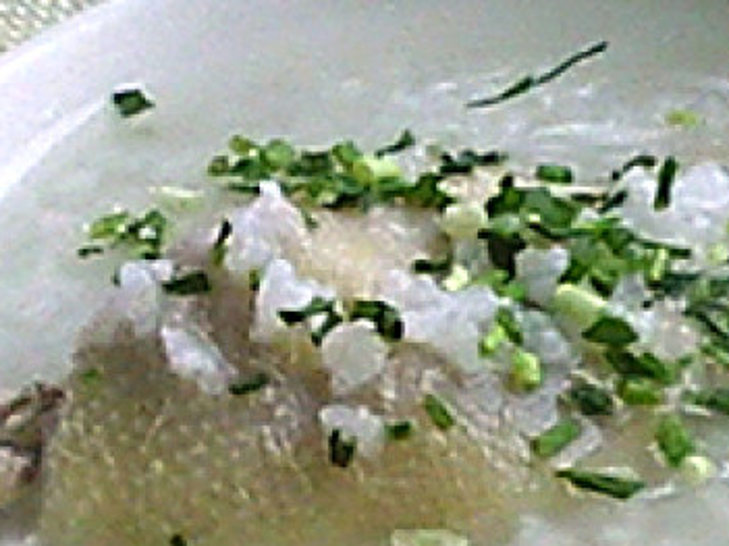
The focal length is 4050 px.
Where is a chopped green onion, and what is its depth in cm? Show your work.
Position in the image: (538, 77)
Edges: (468, 106), (607, 44)
Apparent size = sqrt((607 - 468)^2 + (106 - 44)^2) = 152 px
True size: about 1.6 cm
Distance from the camera = focal length * true size / apparent size = 4050 * 1.6 / 152 = 42.6 cm
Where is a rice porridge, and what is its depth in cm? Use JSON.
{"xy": [457, 376], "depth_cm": 36.6}
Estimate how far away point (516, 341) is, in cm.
36.8
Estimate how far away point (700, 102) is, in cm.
41.5
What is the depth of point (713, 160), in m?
0.400
